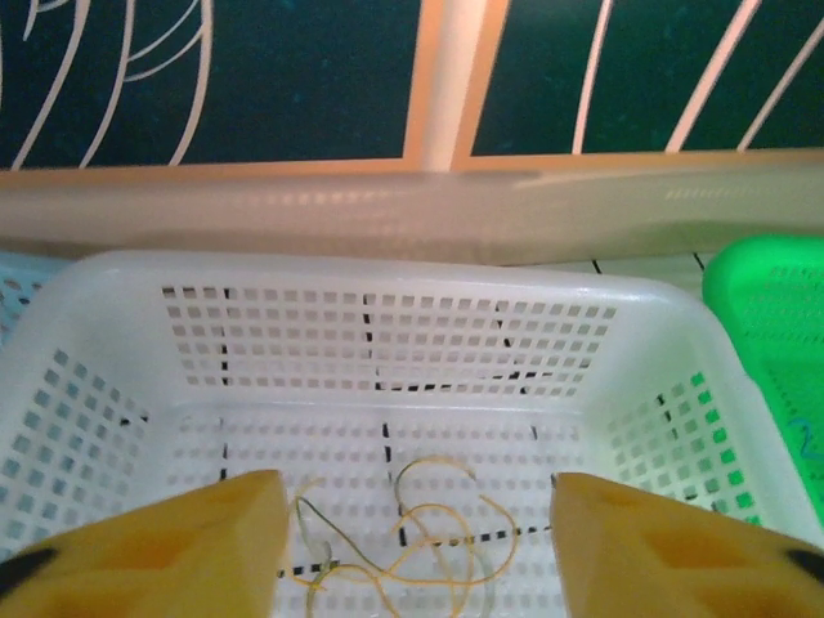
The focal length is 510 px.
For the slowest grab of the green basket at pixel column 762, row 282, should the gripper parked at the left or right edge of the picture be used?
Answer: left
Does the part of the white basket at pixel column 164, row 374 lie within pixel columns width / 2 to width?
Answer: no
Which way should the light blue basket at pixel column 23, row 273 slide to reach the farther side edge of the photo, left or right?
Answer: right
